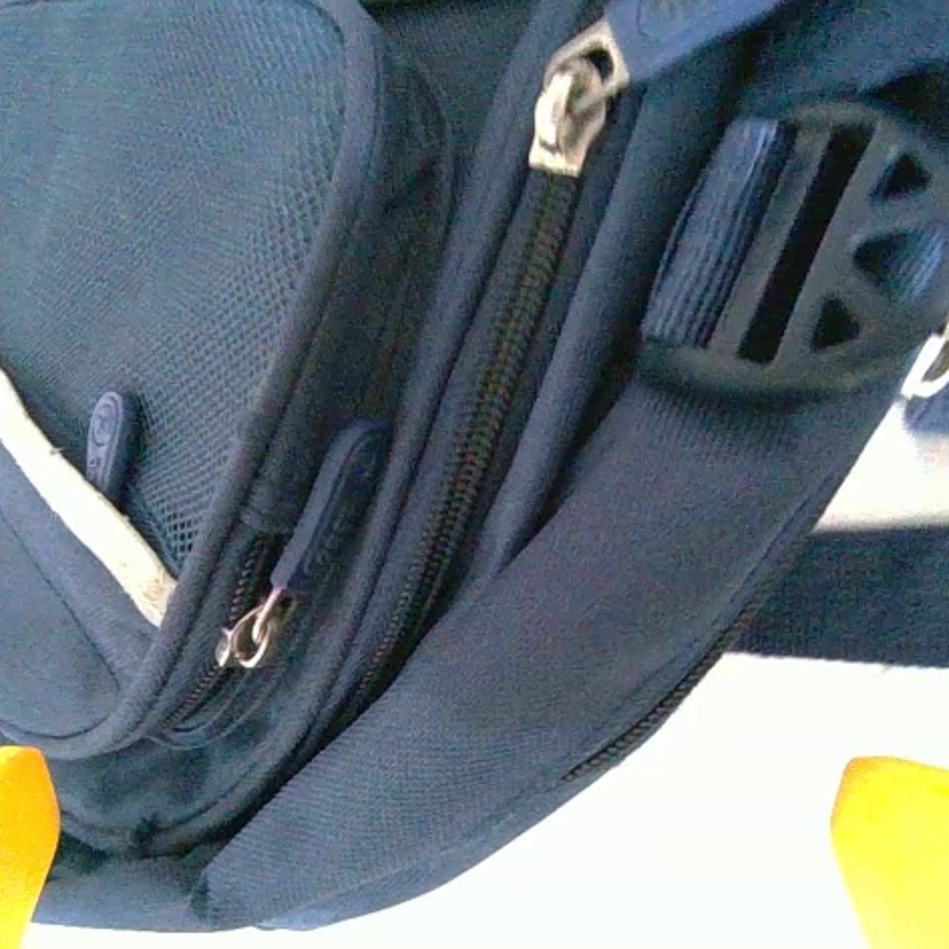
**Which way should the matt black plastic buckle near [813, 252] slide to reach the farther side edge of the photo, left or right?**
Left

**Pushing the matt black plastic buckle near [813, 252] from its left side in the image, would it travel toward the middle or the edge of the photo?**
The edge

